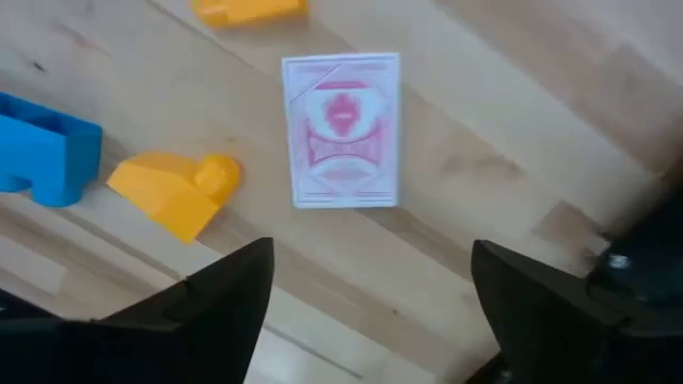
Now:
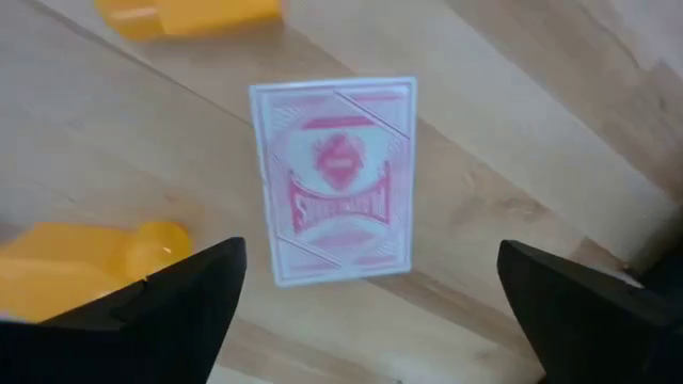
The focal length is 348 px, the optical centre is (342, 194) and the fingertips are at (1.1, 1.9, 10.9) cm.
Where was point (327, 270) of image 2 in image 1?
[331, 198]
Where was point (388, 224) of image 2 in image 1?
[379, 166]
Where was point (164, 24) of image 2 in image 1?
[229, 15]
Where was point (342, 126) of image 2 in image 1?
[345, 88]
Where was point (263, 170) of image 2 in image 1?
[288, 118]
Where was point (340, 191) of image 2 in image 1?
[343, 137]
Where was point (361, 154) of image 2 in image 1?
[358, 109]
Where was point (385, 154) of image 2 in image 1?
[376, 110]
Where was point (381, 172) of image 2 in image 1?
[373, 124]
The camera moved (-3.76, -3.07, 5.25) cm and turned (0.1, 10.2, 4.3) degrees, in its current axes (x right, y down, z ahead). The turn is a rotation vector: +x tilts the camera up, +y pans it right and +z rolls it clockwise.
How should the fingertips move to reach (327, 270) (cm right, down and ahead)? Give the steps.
In image 1: (331, 198)
Lens distortion: small
Corrected for the turn = (331, 198) rotated by (-0.1, -10.2, -4.3) degrees = (268, 202)
Disparity in y = 202 - 270 = -68 px
Pixels from centre = 202 - 194 = 8 px
Depth = (focal length · move down - pixels from centre · move ahead) / disparity = (348 · (-3.07) - 8 · 5.25) / (-68) = (-1068.36 - 42) / (-68) = -1110.36 / (-68) = 16.3 cm
Right of the camera = (x - centre x) · depth / focal length = (327 - 342) · 16.3 / 348 = -0.7 cm
Down from the camera = (y - centre y) · depth / focal length = (270 - 194) · 16.3 / 348 = 3.6 cm
Offset = (right, down, depth) - fingertips = (-0.7, 3.6, 16.3) - (1.1, 1.9, 10.9) = (-1.8, 1.7, 5.4) cm
Between the fingers? no
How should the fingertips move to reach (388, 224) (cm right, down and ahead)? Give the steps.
In image 1: (379, 166)
Lens distortion: small
Corrected for the turn = (379, 166) rotated by (-0.1, -10.2, -4.3) degrees = (315, 166)
Disparity in x = 315 - 388 = -73 px
Pixels from centre = 315 - 342 = -27 px
Depth = (focal length · move right - pixels from centre · move ahead) / disparity = (348 · (-3.76) - (-27) · 5.25) / (-73) = (-1308.48 - (-141.75)) / (-73) = -1166.73 / (-73) = 16.0 cm
Right of the camera = (x - centre x) · depth / focal length = (388 - 342) · 16.0 / 348 = 2.1 cm
Down from the camera = (y - centre y) · depth / focal length = (224 - 194) · 16.0 / 348 = 1.4 cm
Offset = (right, down, depth) - fingertips = (2.1, 1.4, 16.0) - (1.1, 1.9, 10.9) = (1.0, -0.5, 5.1) cm
Between the fingers? no
